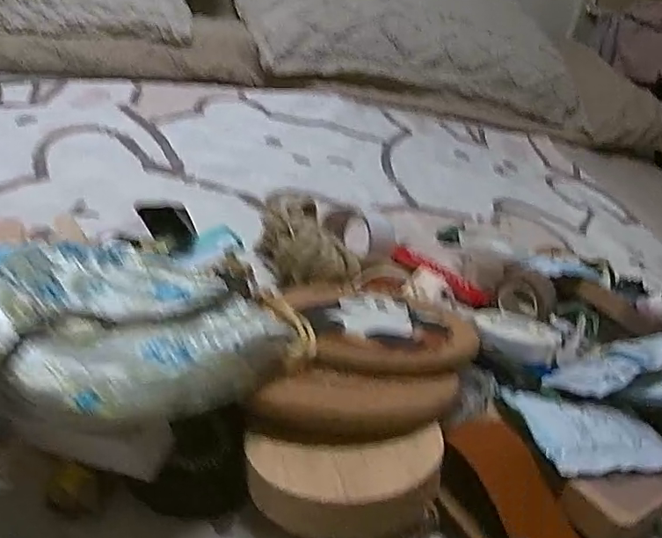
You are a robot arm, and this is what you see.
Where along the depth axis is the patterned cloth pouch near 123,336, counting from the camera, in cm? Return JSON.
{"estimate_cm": 14.5}

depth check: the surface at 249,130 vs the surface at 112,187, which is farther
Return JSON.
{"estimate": "surface at 249,130"}

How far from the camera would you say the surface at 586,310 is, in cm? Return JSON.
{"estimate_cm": 35.3}

